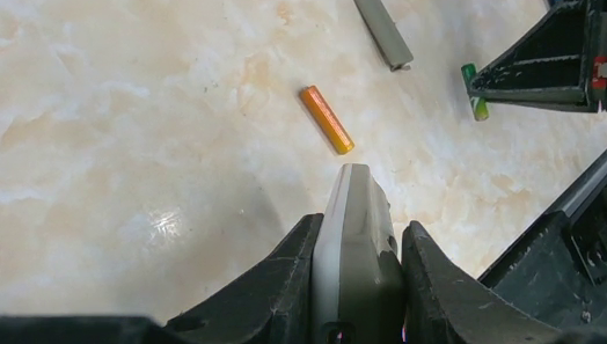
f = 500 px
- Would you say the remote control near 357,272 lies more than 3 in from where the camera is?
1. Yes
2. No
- 1.
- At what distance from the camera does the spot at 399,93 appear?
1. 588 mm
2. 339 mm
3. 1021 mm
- 2.
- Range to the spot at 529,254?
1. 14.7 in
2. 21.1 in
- 1.
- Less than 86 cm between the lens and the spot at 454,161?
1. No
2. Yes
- 2.
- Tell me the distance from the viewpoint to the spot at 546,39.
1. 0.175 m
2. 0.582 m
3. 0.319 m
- 3.
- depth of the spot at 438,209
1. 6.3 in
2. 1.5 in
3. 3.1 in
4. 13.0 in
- 4.
